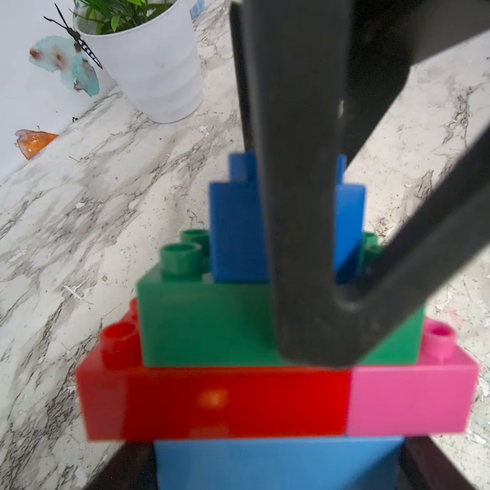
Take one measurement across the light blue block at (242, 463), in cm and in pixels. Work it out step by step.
Real size ≈ 5.5 cm
Opposite edges: (157, 463), (397, 463)
Apparent size = 397 − 157 = 240 px
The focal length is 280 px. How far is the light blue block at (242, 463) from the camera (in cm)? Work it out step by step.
Depth = focal length × real size / apparent size = 280 × 5.5 / 240 = 6.4 cm
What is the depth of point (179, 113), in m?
0.388
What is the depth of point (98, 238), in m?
0.318
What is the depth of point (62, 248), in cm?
31.8
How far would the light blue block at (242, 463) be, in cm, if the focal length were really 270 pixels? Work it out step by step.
Depth = focal length × real size / apparent size = 270 × 5.5 / 240 = 6.2 cm
